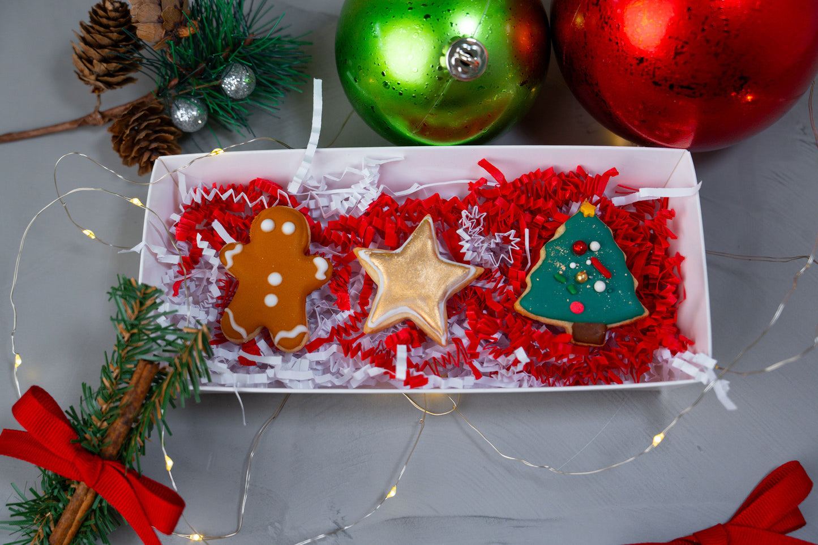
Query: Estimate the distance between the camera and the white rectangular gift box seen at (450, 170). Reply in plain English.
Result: Estimated at 29.9cm.
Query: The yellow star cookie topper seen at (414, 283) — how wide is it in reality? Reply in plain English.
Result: About 4.9cm.
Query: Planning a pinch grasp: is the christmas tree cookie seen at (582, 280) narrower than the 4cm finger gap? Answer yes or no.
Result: no
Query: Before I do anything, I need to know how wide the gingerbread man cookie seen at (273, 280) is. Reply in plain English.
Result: I'd estimate 4.1cm.
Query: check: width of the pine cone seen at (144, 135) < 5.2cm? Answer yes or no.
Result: yes
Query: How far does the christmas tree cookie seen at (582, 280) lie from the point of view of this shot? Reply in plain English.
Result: Maybe 28.3cm.
